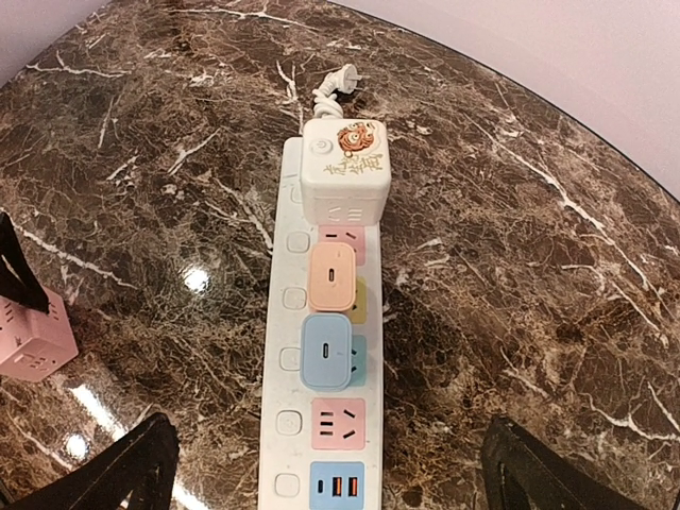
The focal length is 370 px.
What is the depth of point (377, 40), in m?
0.42
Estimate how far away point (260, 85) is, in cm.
37.4
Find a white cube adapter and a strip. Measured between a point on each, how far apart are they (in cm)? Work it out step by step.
White cube adapter: pixel (345, 167), depth ≈ 22.0 cm
Strip: pixel (278, 319), depth ≈ 24.1 cm
Offset across the image ≈ 10.6 cm
Depth offset = 24.1 - 22.0 = 2.1 cm
Straight-line distance = sqrt(offset across the image^2 + depth offset^2) = sqrt(10.6^2 + 2.1^2) = 10.8 cm
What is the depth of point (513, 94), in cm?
38.8
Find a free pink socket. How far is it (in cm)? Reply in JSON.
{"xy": [339, 422], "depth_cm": 21.4}
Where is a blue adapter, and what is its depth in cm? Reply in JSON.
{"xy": [327, 351], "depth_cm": 19.2}
